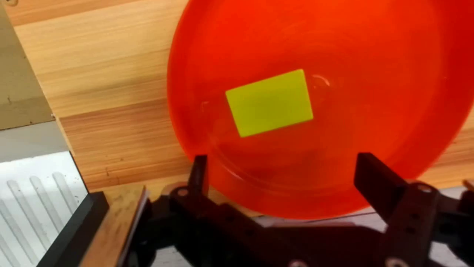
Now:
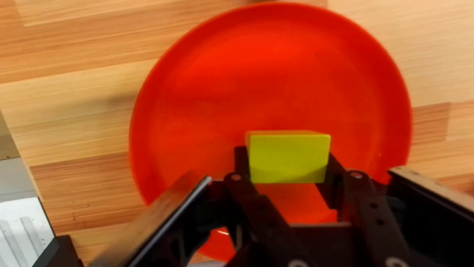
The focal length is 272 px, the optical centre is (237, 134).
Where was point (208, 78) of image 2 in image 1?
[251, 11]
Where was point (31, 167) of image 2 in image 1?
[61, 119]
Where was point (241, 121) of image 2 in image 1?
[285, 61]
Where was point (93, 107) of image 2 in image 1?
[124, 49]
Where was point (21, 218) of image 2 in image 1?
[53, 174]
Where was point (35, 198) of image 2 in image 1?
[67, 152]
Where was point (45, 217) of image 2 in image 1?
[77, 173]
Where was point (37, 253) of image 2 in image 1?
[71, 211]
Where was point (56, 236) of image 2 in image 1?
[89, 192]
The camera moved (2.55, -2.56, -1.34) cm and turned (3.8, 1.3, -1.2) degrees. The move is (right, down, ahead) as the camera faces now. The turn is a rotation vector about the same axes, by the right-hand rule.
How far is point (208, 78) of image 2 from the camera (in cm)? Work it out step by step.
In image 1: (251, 11)
Lens distortion: small
With the camera's turn undone = (251, 11) rotated by (-3.8, -1.3, 1.2) degrees = (247, 32)
Parallax in y = 32 - 78 = -46 px
Pixels from centre = 32 - 134 = -102 px
Depth = (focal length · move down - pixels from centre · move ahead) / parallax = (272 · (-2.56) - (-102) · (-1.34)) / (-46) = (-696.32 - 136.68) / (-46) = -833 / (-46) = 18.1 cm
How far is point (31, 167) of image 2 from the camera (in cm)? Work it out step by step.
In image 1: (61, 119)
Lens distortion: small
With the camera's turn undone = (61, 119) rotated by (-3.8, -1.3, 1.2) degrees = (53, 133)
Parallax in y = 133 - 167 = -34 px
Pixels from centre = 133 - 134 = -1 px
Depth = (focal length · move down - pixels from centre · move ahead) / parallax = (272 · (-2.56) - (-1) · (-1.34)) / (-34) = (-696.32 - 1.34) / (-34) = -697.66 / (-34) = 20.5 cm
